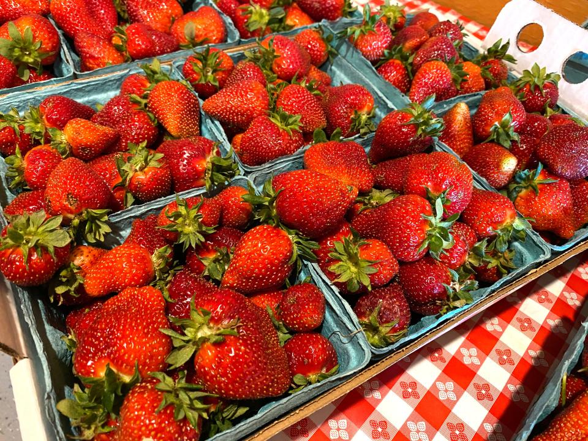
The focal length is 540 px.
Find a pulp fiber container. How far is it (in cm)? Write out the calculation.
Pixel: (425, 324)
Edges: (256, 187), (513, 280)
Apparent size = √((513 − 256)² + (280 − 187)²) = 273 px
Real size ≈ 15.6 cm
Depth = focal length × real size ÷ apparent size = 540 × 15.6 ÷ 273 = 30.9 cm
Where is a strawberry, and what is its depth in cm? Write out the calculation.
Pixel: (233, 348)
Edges: (191, 309), (282, 393)
Apparent size = √((282 − 191)² + (393 − 309)²) = 124 px
Real size ≈ 5.4 cm
Depth = focal length × real size ÷ apparent size = 540 × 5.4 ÷ 124 = 23.5 cm
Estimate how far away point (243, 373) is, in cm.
23.0
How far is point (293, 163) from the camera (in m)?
0.321
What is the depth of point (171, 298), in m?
0.263
